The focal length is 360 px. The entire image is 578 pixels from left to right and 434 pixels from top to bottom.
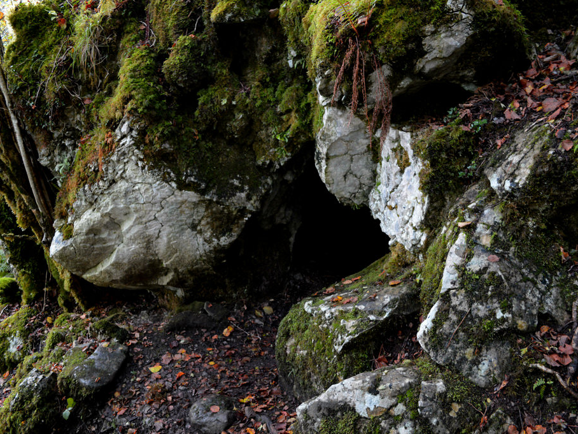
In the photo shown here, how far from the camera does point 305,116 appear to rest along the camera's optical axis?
5393 millimetres

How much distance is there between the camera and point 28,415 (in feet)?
14.8

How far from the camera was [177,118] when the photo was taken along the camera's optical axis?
5.55 meters

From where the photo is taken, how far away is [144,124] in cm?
531

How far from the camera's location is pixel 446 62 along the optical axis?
378cm

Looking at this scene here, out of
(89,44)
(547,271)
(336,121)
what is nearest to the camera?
(547,271)

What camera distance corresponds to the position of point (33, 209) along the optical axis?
621 cm

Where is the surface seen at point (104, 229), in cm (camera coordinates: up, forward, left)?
(-20, 546, 286)

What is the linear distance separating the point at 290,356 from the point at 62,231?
4107 mm

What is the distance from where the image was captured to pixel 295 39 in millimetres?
5196

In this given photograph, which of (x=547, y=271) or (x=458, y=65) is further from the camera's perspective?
(x=458, y=65)

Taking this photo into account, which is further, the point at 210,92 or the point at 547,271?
the point at 210,92

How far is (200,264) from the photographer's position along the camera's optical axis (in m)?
5.67

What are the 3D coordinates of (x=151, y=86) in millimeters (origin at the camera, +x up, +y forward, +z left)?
(2008, 5437, 2113)

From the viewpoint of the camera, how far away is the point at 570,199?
3032 millimetres

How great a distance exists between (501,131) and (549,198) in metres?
0.87

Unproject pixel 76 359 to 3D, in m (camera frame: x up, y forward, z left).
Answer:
(-2.04, 5.05, 3.06)

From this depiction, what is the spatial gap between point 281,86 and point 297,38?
0.73 m

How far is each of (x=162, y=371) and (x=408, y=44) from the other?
16.8 feet

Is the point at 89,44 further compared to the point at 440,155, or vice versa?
the point at 89,44

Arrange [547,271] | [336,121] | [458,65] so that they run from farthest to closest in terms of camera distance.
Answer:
[336,121] → [458,65] → [547,271]

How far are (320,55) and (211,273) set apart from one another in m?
3.69

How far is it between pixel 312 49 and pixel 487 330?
3781 millimetres
